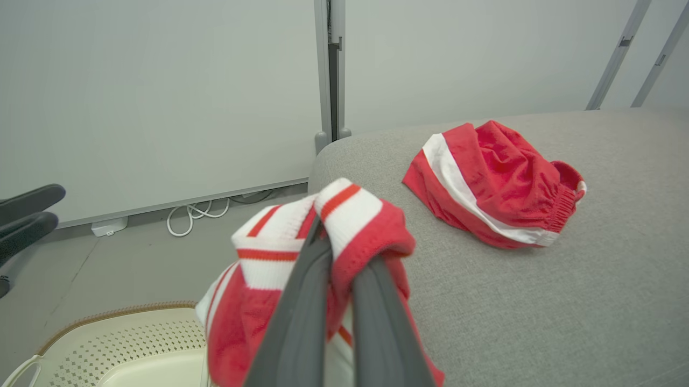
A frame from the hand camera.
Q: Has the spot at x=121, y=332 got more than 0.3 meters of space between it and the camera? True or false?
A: true
